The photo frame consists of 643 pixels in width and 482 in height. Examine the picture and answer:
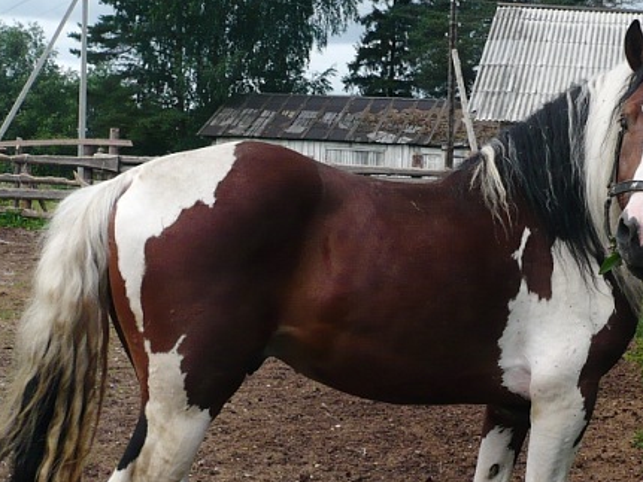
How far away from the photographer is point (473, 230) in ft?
10.3

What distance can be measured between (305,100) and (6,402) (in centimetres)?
3551

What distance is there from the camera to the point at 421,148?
32555 millimetres

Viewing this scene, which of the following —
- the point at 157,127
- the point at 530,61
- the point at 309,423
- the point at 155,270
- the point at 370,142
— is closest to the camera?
the point at 155,270

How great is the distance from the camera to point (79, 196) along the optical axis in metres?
3.26

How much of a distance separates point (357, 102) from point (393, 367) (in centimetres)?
3454

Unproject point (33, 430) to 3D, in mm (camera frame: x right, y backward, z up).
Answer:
(-930, -3121, -617)

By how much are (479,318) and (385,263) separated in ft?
1.22

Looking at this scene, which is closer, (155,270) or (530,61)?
(155,270)

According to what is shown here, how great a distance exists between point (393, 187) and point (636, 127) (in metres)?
0.81

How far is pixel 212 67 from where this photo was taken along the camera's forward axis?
140 feet

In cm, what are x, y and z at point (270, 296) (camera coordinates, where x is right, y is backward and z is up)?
(-16, -302, -18)

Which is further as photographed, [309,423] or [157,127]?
[157,127]

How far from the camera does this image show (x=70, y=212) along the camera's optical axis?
3199mm

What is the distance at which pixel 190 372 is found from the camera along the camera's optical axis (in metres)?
2.94

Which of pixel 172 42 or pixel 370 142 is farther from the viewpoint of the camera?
pixel 172 42

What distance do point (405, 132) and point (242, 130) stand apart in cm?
663

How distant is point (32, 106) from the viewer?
4773 centimetres

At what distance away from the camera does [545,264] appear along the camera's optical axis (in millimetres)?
3116

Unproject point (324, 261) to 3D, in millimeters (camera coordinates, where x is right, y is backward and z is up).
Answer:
(11, -3037, -68)

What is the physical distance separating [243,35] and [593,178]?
139 feet

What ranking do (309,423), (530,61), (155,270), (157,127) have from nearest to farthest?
(155,270), (309,423), (530,61), (157,127)

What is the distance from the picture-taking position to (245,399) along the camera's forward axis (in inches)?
285
